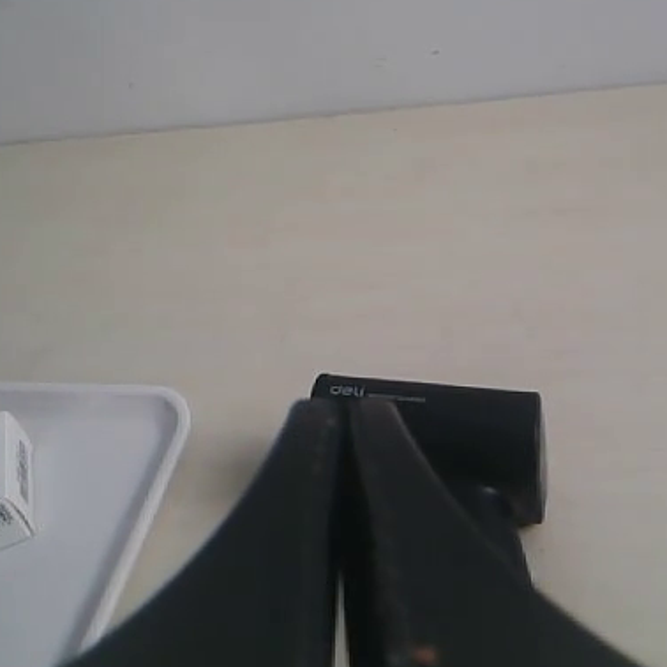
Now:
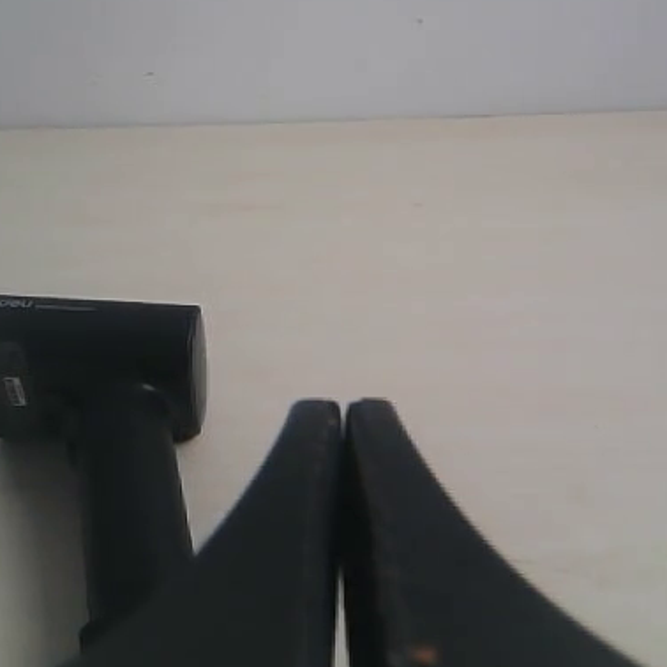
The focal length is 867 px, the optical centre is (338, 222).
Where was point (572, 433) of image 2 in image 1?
out of view
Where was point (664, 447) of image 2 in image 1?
out of view
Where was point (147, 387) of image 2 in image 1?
[489, 490]
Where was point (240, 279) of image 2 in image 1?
[560, 310]
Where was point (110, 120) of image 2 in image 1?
[396, 106]
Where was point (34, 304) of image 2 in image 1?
[366, 391]
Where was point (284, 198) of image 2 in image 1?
[598, 199]
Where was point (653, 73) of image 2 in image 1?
out of view
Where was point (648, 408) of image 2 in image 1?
out of view
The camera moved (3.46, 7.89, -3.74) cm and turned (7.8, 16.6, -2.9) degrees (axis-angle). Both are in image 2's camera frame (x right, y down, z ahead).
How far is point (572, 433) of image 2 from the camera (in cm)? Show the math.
In image 1: out of view, so can't triangulate
Depth ≈ 39.2 cm
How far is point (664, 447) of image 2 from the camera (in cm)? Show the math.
In image 1: out of view, so can't triangulate
Depth ≈ 38.5 cm
